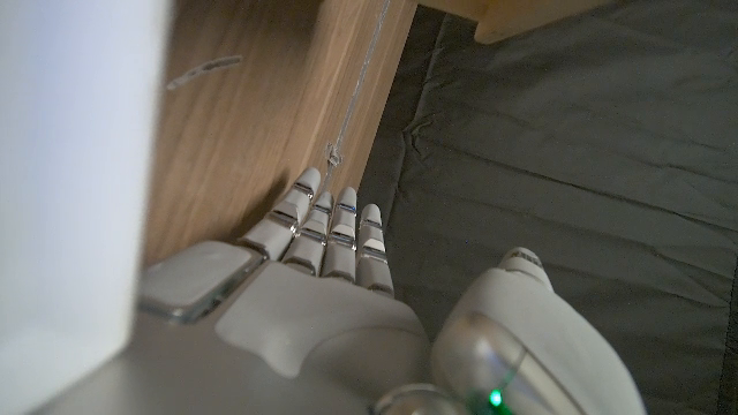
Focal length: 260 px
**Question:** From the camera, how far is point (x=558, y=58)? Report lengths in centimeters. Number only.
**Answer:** 60.6

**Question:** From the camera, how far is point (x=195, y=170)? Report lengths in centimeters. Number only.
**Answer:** 10.4

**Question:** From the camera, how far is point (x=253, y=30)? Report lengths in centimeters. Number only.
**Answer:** 11.3

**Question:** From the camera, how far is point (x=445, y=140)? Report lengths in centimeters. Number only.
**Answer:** 58.1

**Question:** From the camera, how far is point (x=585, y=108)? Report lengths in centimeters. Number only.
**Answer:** 59.2

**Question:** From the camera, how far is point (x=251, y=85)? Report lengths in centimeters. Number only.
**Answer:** 12.3

